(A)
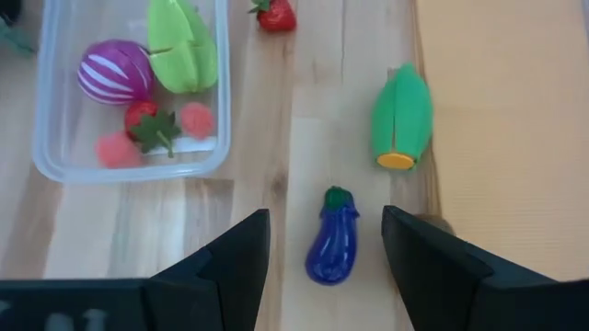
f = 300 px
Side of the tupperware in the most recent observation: left.
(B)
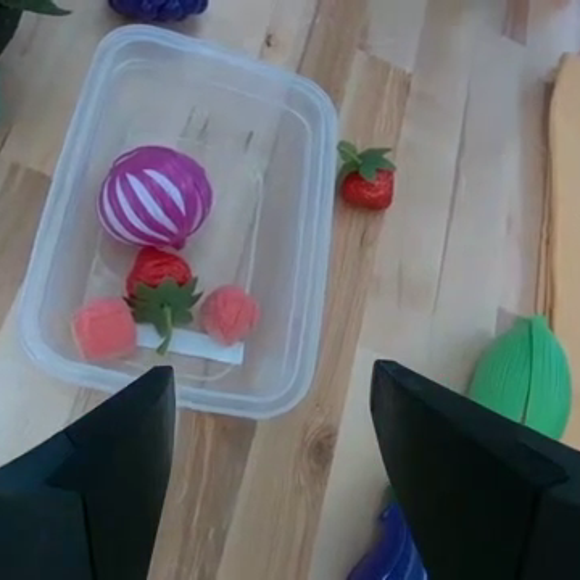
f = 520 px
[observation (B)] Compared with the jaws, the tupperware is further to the left in the image.
